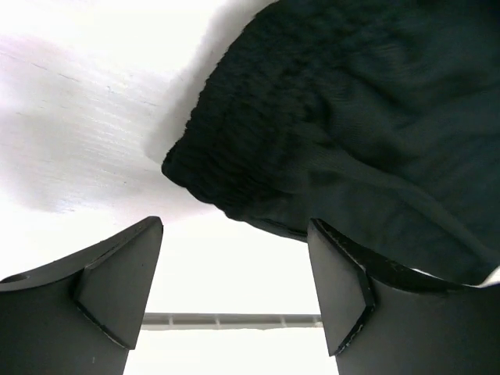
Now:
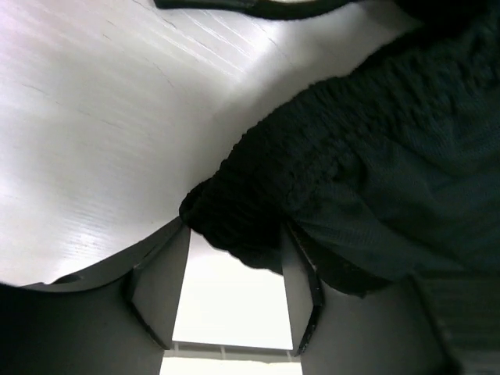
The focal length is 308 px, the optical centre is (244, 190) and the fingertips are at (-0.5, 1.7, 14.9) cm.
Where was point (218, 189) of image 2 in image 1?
[193, 138]
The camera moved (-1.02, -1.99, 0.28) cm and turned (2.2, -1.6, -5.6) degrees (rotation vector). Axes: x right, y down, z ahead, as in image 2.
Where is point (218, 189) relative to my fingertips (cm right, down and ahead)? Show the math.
In image 1: (193, 138)
Lens distortion: small
Without the rotation = (193, 138) rotated by (-2.2, 1.6, 5.6) degrees = (207, 146)
Shift in y = 146 - 189 = -43 px
Pixels from centre = 146 - 190 = -44 px
Depth = (focal length * move down - pixels from centre * move ahead) / shift = (308 * (-1.99) - (-44) * 0.28) / (-43) = (-612.92 - (-12.32)) / (-43) = -600.6 / (-43) = 14.0 cm
Right of the camera = (x - centre x) * depth / focal length = (218 - 244) * 14.0 / 308 = -1.2 cm
Down from the camera = (y - centre y) * depth / focal length = (189 - 190) * 14.0 / 308 = 0.0 cm
From the fingertips = (right, down, depth) - fingertips = (-1.2, 0.0, 14.0) - (-0.5, 1.7, 14.9) = (-0.7, -1.7, -0.9) cm
Between the fingers? no
